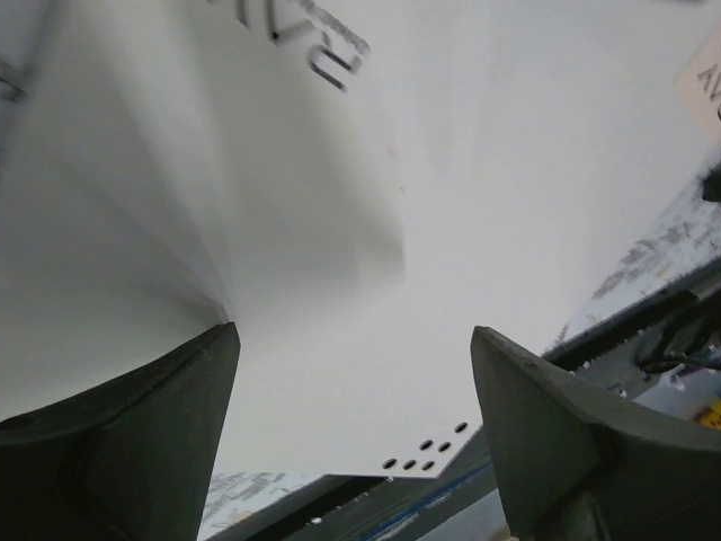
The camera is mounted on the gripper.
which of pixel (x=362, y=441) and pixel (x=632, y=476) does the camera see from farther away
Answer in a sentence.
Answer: I think pixel (x=362, y=441).
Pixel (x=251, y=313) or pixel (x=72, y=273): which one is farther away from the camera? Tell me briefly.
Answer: Pixel (x=251, y=313).
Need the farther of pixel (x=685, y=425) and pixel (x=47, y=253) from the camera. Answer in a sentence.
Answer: Pixel (x=47, y=253) is further.
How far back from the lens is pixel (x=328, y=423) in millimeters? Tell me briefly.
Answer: Around 203 millimeters.
